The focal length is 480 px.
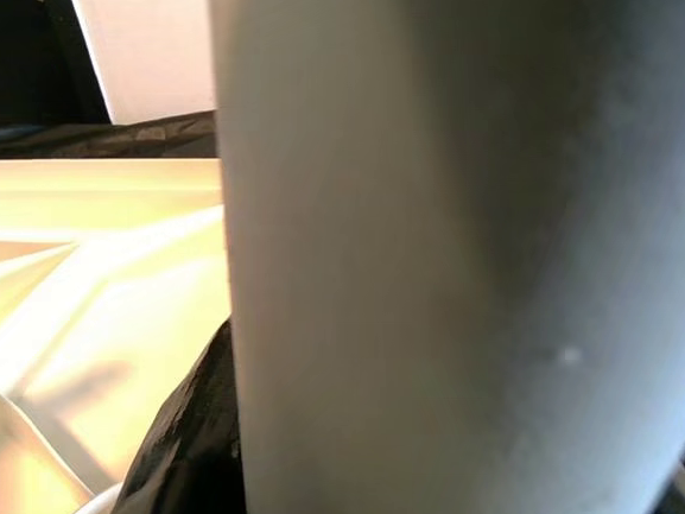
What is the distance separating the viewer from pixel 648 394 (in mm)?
59

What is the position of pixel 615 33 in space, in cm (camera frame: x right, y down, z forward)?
(2.5, -2.1, 4.5)

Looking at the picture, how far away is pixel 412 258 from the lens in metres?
0.052

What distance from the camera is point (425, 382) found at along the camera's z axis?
56 mm

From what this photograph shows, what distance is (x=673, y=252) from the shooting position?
0.052m

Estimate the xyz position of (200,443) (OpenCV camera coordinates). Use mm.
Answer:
(-18, 24, 62)

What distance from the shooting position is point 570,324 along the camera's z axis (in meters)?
0.053

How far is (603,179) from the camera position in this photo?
4.9cm

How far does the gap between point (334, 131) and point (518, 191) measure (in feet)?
0.066

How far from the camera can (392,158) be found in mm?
50

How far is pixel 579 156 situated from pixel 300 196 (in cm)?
2.9

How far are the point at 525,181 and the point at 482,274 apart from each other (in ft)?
0.034

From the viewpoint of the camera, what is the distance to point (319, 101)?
0.051 meters

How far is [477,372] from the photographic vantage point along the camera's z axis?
0.055m

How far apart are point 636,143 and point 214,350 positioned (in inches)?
2.42

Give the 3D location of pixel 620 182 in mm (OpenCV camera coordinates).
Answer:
(28, -8, 49)

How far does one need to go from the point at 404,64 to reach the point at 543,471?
5.1cm
